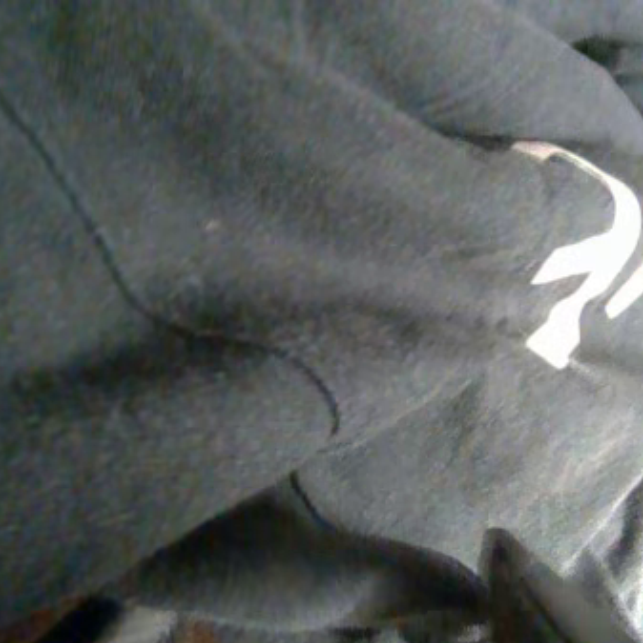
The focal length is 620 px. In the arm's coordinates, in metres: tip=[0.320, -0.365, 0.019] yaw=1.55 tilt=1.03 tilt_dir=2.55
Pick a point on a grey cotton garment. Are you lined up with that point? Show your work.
Grey cotton garment: at (245, 294)
Going straight down, the gripper lands at: (331, 564)
Gap right in the picture ≈ -0.020 m
Gap up in the picture ≈ 0.038 m
Picture right, in the arm's axes = (cos(yaw), sin(yaw)) = (cos(1.55), sin(1.55)) = (0.021, 1.000)
Picture up, in the arm's axes = (-sin(yaw), cos(yaw)) = (-1.000, 0.021)
Move = gap right × picture right + gap up × picture up = -0.020 × (0.021, 1.000) + 0.038 × (-1.000, 0.021) = (-0.038, -0.019) m
New position = tip + move = (0.320, -0.365) + (-0.038, -0.019) = (0.282, -0.384) m
Distance to move = √((-0.038)² + (-0.019)²) = 0.042 m
Lined up (within 0.02 m)? 0.042 ≥ 0.02, so no
